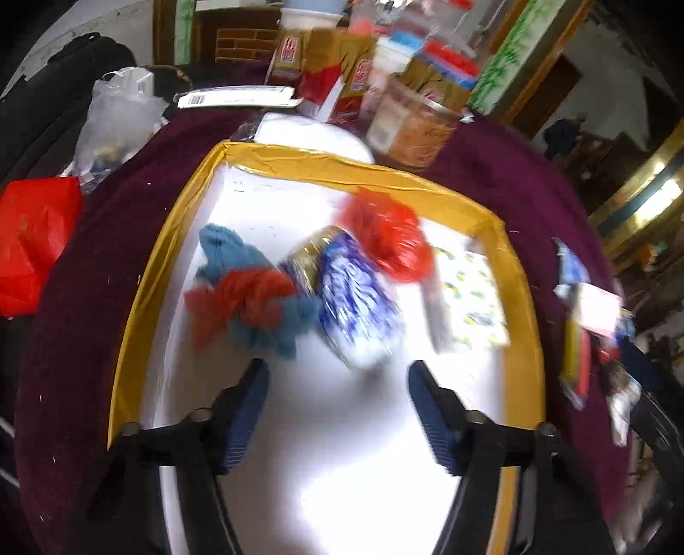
Of point (443, 205) and point (322, 292), the one farther from the camera is point (443, 205).
Of point (406, 154) and point (498, 127), the one farther from the camera is point (498, 127).
The depth of point (432, 309) is 0.165 metres.
In camera coordinates, point (537, 261) has a depth of 0.251 metres.
